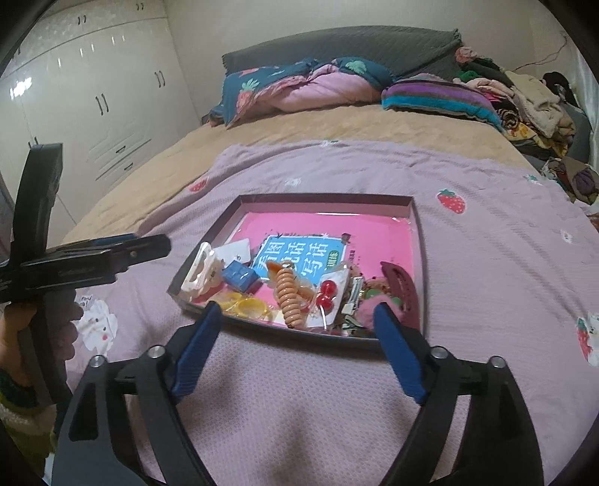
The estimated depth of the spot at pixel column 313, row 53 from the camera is 139.9 centimetres.
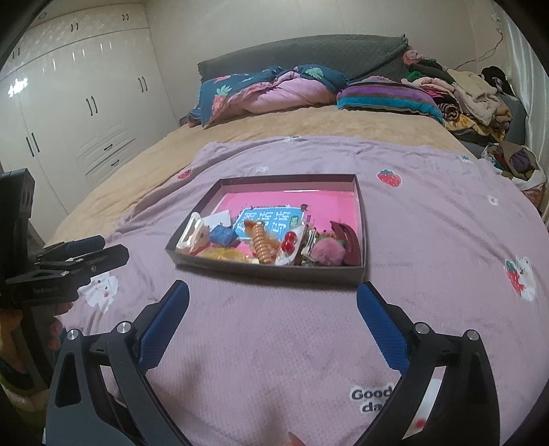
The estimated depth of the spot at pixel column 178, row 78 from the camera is 203.7 centimetres.
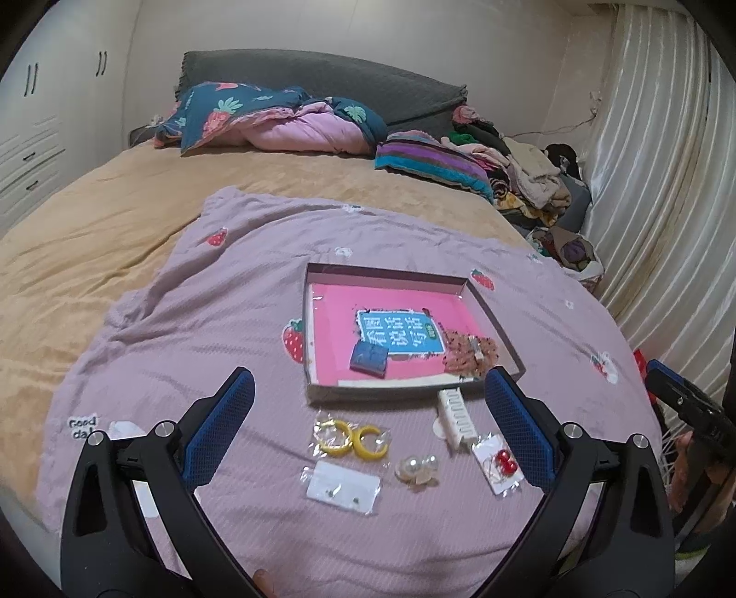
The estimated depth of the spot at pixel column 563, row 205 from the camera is 157.7 centimetres.
